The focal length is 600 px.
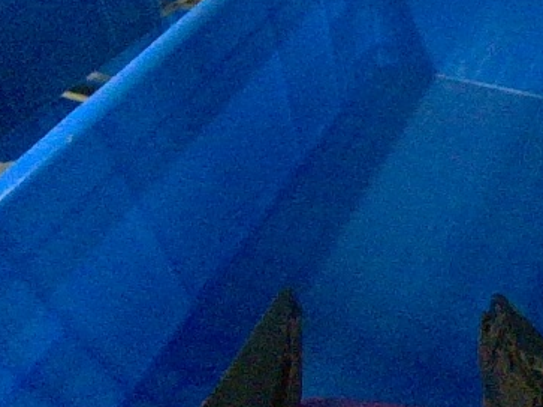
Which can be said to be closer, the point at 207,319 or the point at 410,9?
the point at 207,319

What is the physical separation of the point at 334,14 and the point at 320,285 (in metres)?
0.20

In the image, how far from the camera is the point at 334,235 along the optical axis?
16.32 inches

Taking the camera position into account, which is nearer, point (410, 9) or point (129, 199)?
point (129, 199)

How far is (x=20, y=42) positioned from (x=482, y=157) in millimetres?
424

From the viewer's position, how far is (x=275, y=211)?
435 mm

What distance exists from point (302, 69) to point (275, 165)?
70 millimetres

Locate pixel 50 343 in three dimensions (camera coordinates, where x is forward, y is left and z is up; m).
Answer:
(0.289, 0.100, -0.064)

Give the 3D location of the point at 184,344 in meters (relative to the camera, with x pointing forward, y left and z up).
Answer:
(0.370, 0.051, -0.084)

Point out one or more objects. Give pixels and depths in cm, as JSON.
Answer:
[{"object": "open crate", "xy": [74, 207], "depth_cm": 28.1}]

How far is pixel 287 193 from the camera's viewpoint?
1.458 ft

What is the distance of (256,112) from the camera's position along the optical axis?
0.39 meters

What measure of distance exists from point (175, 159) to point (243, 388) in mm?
265

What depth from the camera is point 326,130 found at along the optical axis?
1.573ft

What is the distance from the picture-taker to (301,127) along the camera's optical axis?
0.44 metres

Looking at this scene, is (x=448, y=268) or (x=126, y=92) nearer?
(x=126, y=92)

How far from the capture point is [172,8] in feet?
2.45

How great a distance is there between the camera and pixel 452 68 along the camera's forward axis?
0.49 metres
